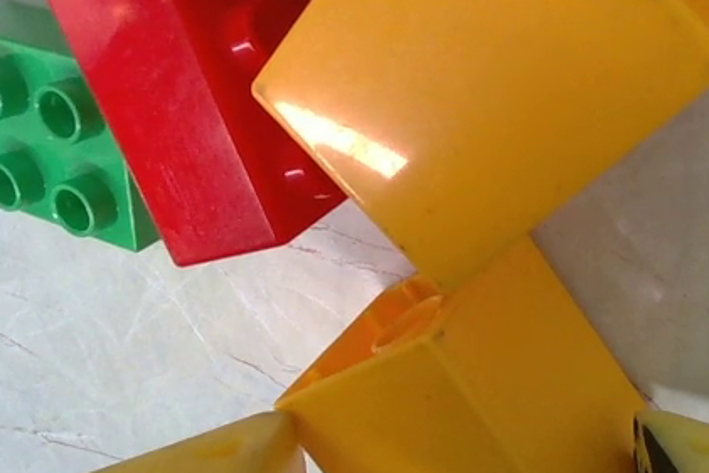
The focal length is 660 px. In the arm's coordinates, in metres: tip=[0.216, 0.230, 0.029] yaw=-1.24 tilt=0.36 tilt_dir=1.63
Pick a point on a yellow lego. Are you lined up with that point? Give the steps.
Yellow lego: at (465, 414)
Spot straight below the gripper: (465, 447)
Error right in the picture ~ 0.004 m
Error up in the picture ~ 0.015 m
Picture right, in the arm's axes = (cos(yaw), sin(yaw)) = (cos(-1.24), sin(-1.24)) = (0.325, -0.946)
Picture up, in the arm's axes = (-sin(yaw), cos(yaw)) = (0.946, 0.325)
Move = error right * picture right + error up * picture up = 0.004 * (0.325, -0.946) + 0.015 * (0.946, 0.325) = (0.015, 0.001) m
Target = tip + move = (0.216, 0.230) + (0.015, 0.001) = (0.231, 0.231) m
Length of the move = sqrt(0.015**2 + 0.001**2) = 0.015 m
Lined up (within 0.02 m)? 0.015 < 0.02, so yes
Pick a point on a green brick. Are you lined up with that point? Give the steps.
Green brick: at (15, 132)
Spot straight below the gripper: (465, 447)
Error right in the picture ~ -0.080 m
Error up in the picture ~ 0.039 m
Picture right, in the arm's axes = (cos(yaw), sin(yaw)) = (cos(-1.24), sin(-1.24)) = (0.325, -0.946)
Picture up, in the arm's axes = (-sin(yaw), cos(yaw)) = (0.946, 0.325)
Move = error right * picture right + error up * picture up = -0.080 * (0.325, -0.946) + 0.039 * (0.946, 0.325) = (0.011, 0.088) m
Target = tip + move = (0.216, 0.230) + (0.011, 0.088) = (0.227, 0.318) m
Length of the move = sqrt(0.011**2 + 0.088**2) = 0.089 m
Lined up (within 0.02 m)? 0.089 >= 0.02, so no
